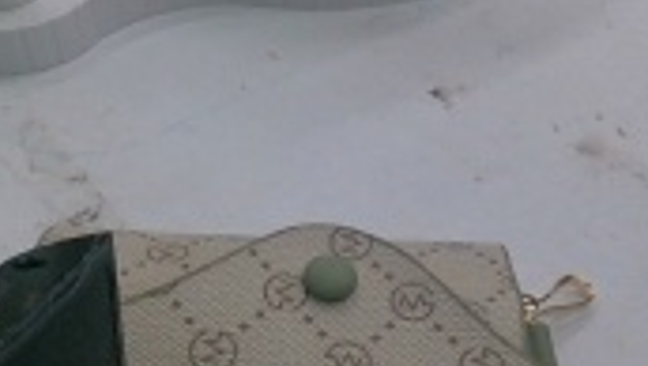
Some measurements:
Which of the two, the spot at (5, 160) or the spot at (13, 337), is further from the camera? The spot at (5, 160) sits farther back.
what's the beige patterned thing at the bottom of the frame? a wallet or small purse
How big is the depth gap between the spot at (299, 107) and the green snap at (333, 281)? [mm] by 106 mm
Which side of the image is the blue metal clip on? It's gold, not blue, and on the right.
How far is the spot at (359, 239) from where the picture was taken? [mm] Close to 166 mm.
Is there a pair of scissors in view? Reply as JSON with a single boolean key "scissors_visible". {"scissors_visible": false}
